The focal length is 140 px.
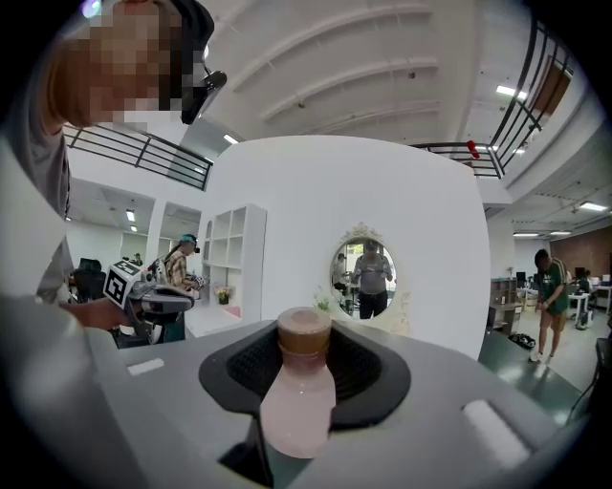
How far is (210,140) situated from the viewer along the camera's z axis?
11.710 ft

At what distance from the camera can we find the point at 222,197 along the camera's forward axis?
2318 millimetres

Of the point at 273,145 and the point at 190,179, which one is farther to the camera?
the point at 190,179

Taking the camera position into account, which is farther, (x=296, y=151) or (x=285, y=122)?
(x=285, y=122)

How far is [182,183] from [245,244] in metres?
2.784

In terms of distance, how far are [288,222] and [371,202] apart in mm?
788

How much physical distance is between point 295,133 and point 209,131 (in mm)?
3320

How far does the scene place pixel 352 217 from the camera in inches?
42.41

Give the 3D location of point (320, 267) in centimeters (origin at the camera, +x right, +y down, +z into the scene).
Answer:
(11.2, 18.1, 115.9)

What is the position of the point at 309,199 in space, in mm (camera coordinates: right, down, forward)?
(21, -440, 1315)

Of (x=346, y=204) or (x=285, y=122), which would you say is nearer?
(x=346, y=204)

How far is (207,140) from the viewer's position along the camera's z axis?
3.473 m

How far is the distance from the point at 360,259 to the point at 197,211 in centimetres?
356.8

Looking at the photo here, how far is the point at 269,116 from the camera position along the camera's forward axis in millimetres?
4177

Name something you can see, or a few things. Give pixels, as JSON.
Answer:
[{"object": "small bottle", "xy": [298, 393]}, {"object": "oval mirror", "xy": [365, 278]}]

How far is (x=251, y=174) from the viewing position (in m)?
1.936

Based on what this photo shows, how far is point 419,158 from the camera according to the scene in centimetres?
87.2

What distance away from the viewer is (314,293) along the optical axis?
1.160 meters
